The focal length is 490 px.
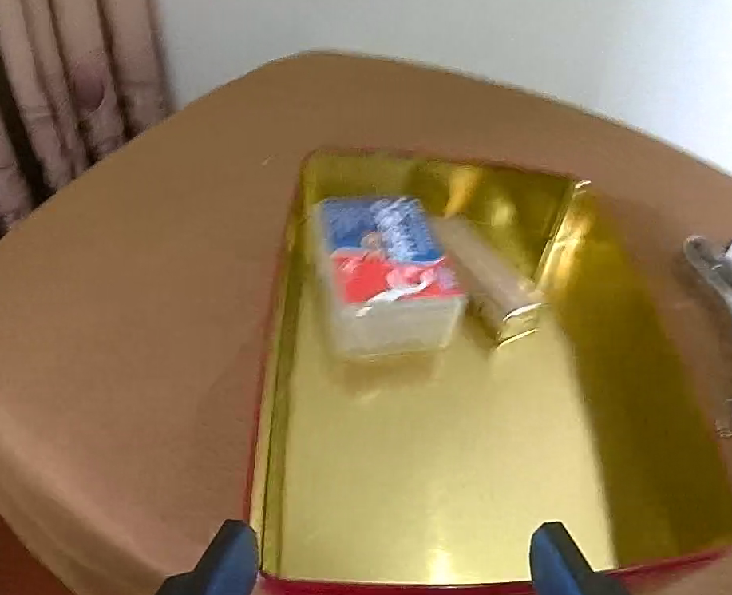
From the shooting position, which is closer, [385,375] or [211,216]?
[385,375]

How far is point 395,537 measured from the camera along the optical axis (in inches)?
6.68

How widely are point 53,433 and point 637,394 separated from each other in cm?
28.7

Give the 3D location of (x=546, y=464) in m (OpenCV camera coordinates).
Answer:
(0.079, 0.071, 0.192)

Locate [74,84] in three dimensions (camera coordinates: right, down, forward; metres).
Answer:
(-0.457, -0.361, 0.622)

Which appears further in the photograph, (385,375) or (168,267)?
(168,267)

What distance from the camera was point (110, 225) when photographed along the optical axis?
313 millimetres

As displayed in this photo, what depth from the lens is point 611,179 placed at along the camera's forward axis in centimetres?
36.9

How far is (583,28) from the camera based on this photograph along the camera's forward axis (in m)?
0.445

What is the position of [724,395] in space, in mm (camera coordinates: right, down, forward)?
(207, 47, 222)

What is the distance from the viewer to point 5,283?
27.9cm

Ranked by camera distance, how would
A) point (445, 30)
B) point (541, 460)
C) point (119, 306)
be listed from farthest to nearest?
point (445, 30), point (119, 306), point (541, 460)

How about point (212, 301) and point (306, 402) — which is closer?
point (306, 402)

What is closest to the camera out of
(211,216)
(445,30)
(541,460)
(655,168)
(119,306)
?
(541,460)

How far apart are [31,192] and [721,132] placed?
95.7 cm

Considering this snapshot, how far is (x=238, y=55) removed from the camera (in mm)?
680

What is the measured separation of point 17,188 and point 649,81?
0.852m

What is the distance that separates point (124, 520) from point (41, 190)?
2.316 feet

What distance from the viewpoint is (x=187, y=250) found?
289 millimetres

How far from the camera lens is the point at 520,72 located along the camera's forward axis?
0.519m

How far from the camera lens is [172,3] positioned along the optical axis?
25.64 inches

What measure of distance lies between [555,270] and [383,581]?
0.635ft

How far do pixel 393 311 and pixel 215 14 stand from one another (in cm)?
67.2
